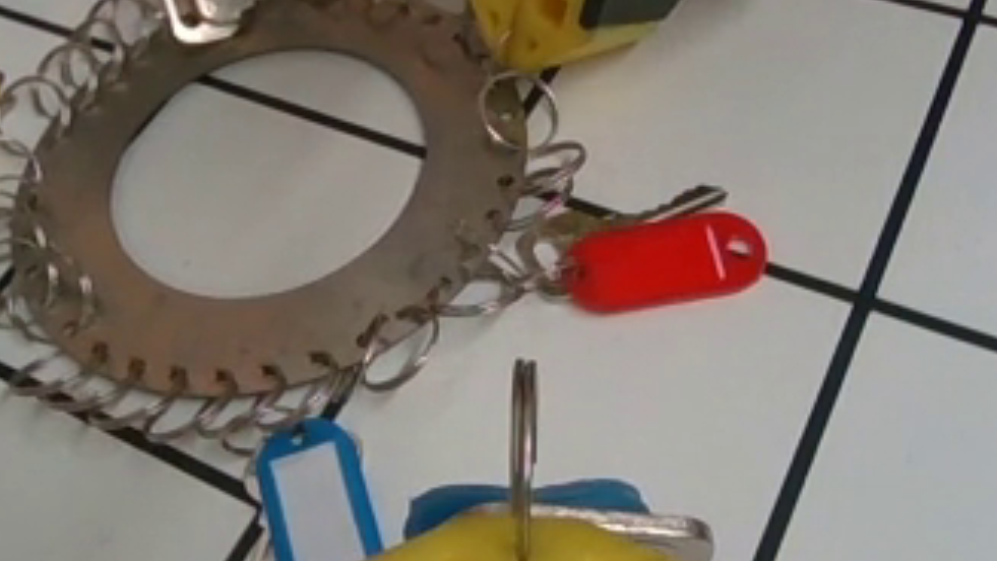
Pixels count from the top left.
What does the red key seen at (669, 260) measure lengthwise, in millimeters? It's about 50 millimetres long.
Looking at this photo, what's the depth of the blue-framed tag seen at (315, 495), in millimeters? Its depth is about 259 millimetres.
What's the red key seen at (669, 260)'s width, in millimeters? Best guess: 20 millimetres.
